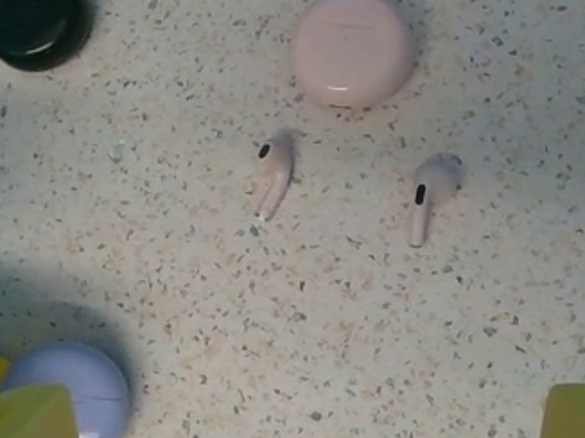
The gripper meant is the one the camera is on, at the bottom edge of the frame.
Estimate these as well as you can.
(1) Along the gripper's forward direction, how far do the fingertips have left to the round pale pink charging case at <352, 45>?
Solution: The approach depth from the fingertips to the round pale pink charging case at <352, 45> is about 19.8 cm.
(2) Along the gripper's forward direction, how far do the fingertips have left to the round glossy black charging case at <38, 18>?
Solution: The approach depth from the fingertips to the round glossy black charging case at <38, 18> is about 24.1 cm.
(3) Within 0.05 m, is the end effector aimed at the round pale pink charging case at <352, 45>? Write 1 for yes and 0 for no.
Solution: 1
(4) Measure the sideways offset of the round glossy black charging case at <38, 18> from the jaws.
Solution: The lateral offset of the round glossy black charging case at <38, 18> from the gripper fingertips is 11.8 cm to the left.
